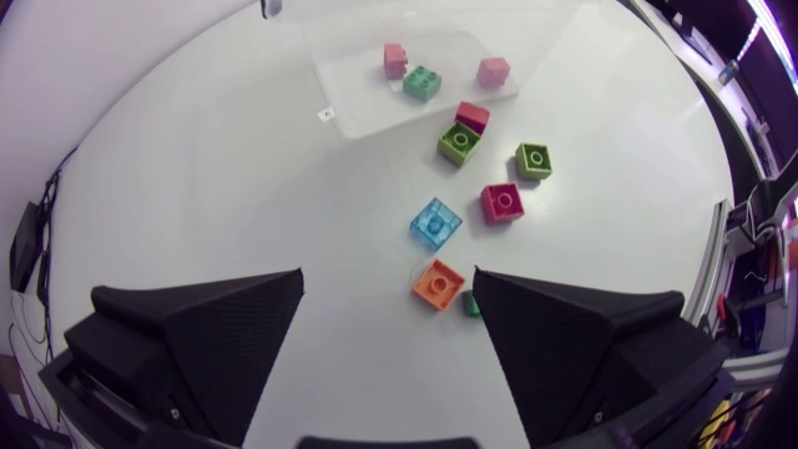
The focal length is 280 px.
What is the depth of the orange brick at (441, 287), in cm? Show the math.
Physical span ~ 3.3 cm
Edges: (421, 273), (454, 296)
Apparent span = sqrt((454 - 421)**2 + (296 - 273)**2) = 40 px
Depth = focal length * physical span / apparent span = 280 * 3.3 / 40 = 23.1 cm
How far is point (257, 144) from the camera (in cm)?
28.6
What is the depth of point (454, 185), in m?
0.266
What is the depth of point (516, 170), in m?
0.271
